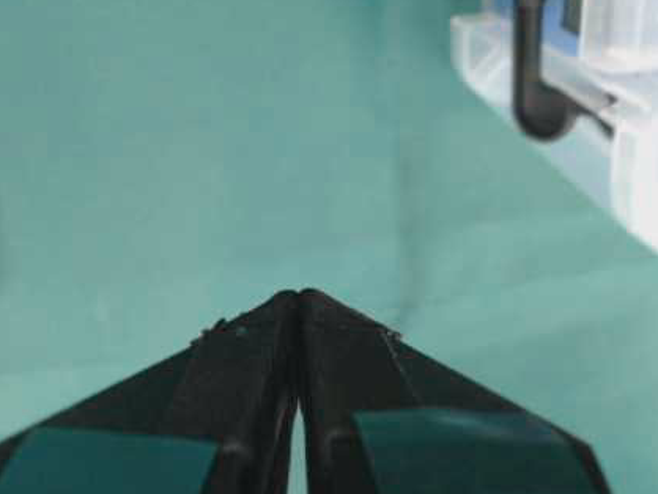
the spot at column 334, row 332 camera range	5.4 in
the spot at column 369, row 450 camera depth	3.8 in
which nearer the spot at column 605, row 436 or the spot at column 290, row 221	the spot at column 290, row 221
sensor-to-spot at column 25, row 370 distance	17.1 in
